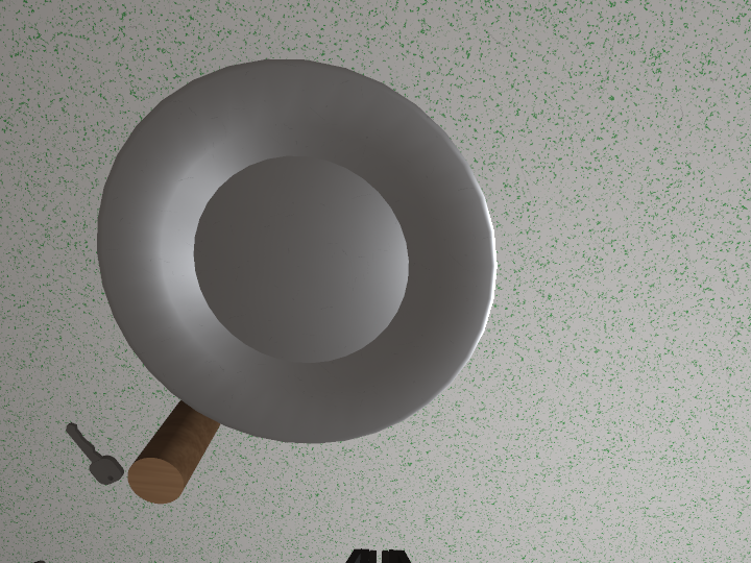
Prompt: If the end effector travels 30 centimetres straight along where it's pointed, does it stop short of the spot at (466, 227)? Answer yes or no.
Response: No

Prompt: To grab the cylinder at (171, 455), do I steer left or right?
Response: left

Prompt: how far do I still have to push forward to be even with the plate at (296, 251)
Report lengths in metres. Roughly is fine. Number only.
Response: 0.20

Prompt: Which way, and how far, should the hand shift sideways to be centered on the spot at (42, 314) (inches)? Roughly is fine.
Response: left by 9

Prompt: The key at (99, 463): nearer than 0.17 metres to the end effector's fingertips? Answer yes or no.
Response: No

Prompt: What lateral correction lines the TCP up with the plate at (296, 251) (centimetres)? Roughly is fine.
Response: left by 5

